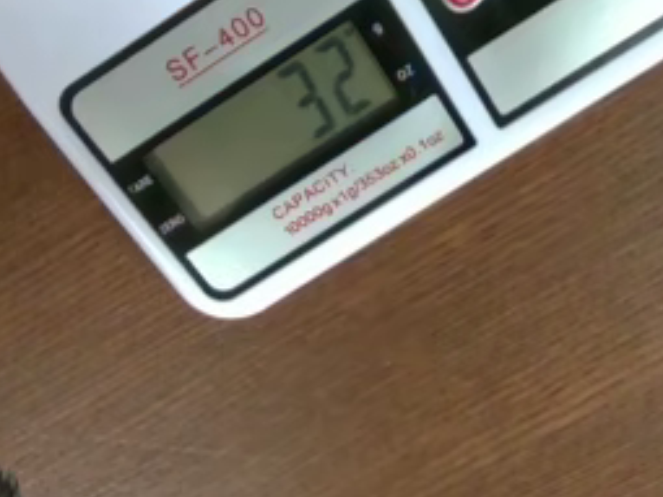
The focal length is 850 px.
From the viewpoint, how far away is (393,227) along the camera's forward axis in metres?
0.20

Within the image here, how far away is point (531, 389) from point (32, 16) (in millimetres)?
142

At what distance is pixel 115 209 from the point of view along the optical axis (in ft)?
0.61

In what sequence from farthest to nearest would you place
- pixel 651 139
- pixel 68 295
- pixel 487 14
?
pixel 68 295
pixel 651 139
pixel 487 14

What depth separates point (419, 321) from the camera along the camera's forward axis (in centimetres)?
20.9

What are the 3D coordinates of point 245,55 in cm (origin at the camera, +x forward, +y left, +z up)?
(17.5, 1.7, 3.9)

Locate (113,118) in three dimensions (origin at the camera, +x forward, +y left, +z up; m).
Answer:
(0.179, 0.044, 0.027)

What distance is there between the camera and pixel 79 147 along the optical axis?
0.18 metres

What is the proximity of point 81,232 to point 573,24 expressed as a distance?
0.12 m

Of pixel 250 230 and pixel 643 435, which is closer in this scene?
pixel 250 230

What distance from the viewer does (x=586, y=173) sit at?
0.20 m

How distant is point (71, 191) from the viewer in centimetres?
20.6

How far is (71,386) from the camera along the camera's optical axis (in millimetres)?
219

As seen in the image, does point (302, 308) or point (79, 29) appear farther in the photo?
point (302, 308)

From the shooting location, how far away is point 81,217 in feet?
0.68

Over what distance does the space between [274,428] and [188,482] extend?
0.03 metres

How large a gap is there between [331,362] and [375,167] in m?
0.06
